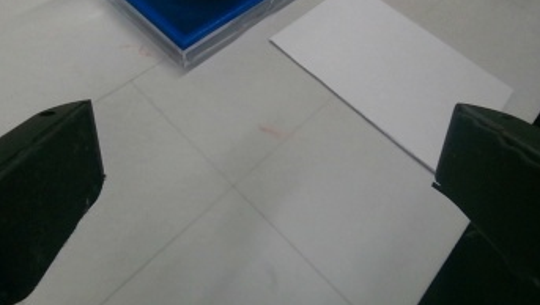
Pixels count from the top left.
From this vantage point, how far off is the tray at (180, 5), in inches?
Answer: About 8.6 inches
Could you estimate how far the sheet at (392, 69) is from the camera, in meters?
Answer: About 0.248 meters
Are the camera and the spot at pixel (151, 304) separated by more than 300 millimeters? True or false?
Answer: False
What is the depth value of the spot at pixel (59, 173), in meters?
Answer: About 0.070 meters
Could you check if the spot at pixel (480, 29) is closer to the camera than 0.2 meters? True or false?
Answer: False
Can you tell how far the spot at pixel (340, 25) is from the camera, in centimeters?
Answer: About 25.8 centimeters
